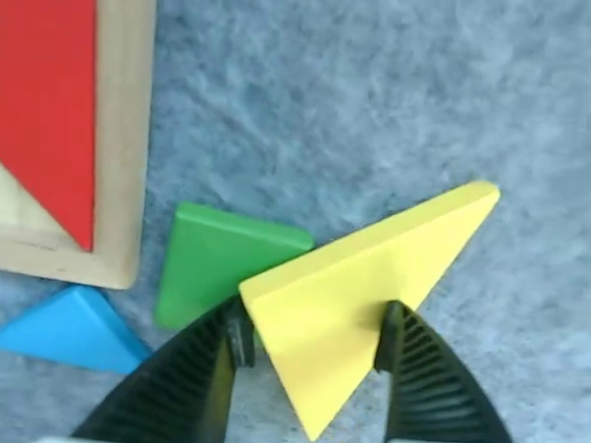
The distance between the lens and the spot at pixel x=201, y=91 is 10 centimetres.
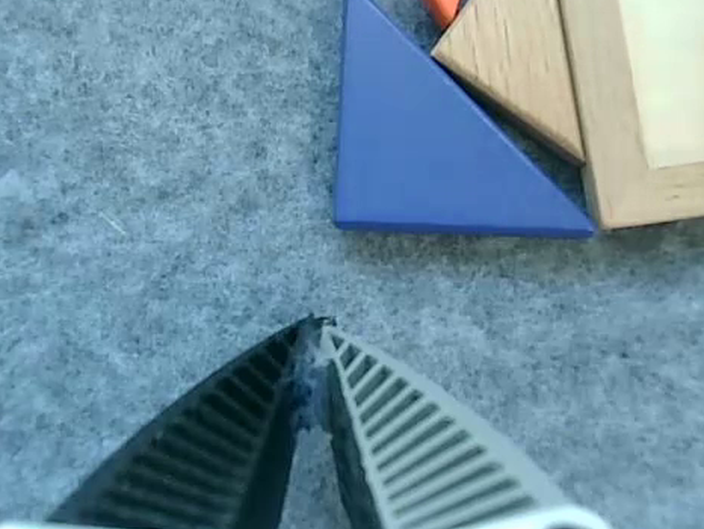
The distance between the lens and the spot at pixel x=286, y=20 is 13 centimetres.
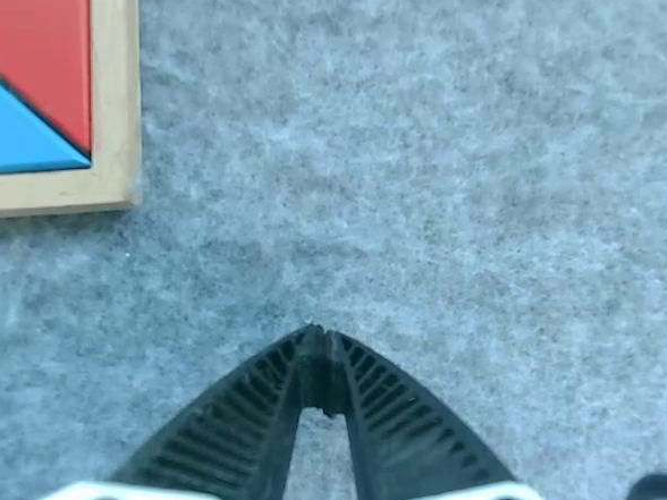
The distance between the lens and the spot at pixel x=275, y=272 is 13 centimetres.
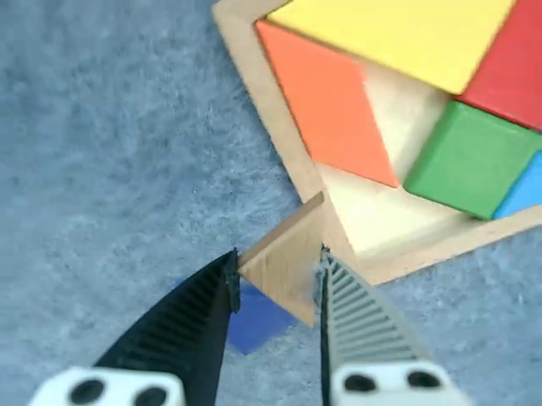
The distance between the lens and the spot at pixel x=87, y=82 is 13 centimetres.
